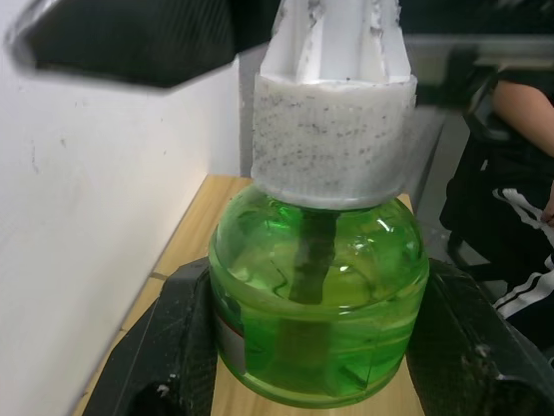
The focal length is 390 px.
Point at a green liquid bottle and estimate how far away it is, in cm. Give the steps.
Pixel: (328, 320)
Edges: (214, 290), (417, 310)
Size in the image = sqrt((417 - 214)^2 + (310 - 290)^2) = 204 px
Physical size ≈ 3.7 cm
Depth = focal length * physical size / size in the image = 390 * 3.7 / 204 = 7.1 cm
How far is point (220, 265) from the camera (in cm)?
7.2
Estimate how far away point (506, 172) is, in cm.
84.9
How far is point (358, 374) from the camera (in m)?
0.07
